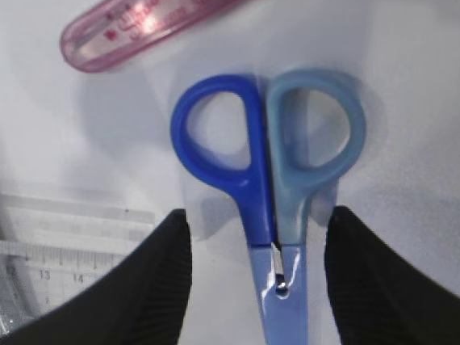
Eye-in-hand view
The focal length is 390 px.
(1) To narrow the gripper's gap from the ruler at (48, 265), is a move to the left or to the right needed?
Options: left | right
Solution: left
(2) Judging by the camera view, is the pink scissors case at (174, 10) within 100 mm of the gripper's fingertips, straight-line?
Options: No | Yes
Solution: Yes
(3) Up or down: where is the pink scissors case at (174, 10) in the image relative to the ruler at (48, 265)?
Options: up | down
Solution: up
